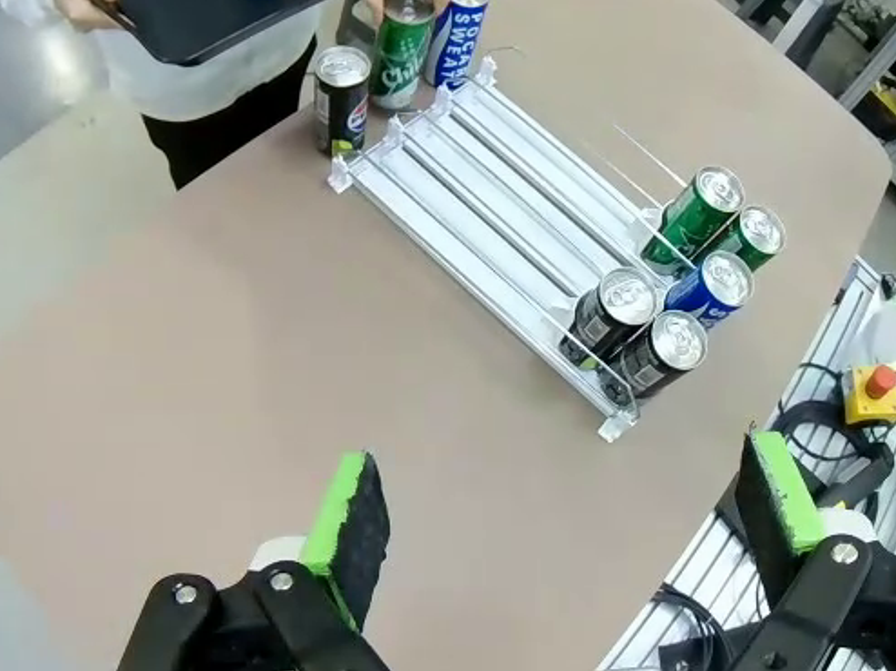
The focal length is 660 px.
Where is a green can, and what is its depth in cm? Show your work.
Pixel: (711, 200)
Opposite edges: (671, 201), (712, 237)
Span in pixels = sqrt((712 - 671)^2 + (237 - 201)^2) = 55 px
True span ≈ 5.2 cm
Depth = focal length * true span / span in pixels = 660 * 5.2 / 55 = 62.4 cm
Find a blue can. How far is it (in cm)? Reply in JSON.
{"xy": [457, 28], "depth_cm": 66.3}
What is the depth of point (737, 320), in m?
0.701
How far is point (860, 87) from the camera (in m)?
1.725
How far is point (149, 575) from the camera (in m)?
0.444
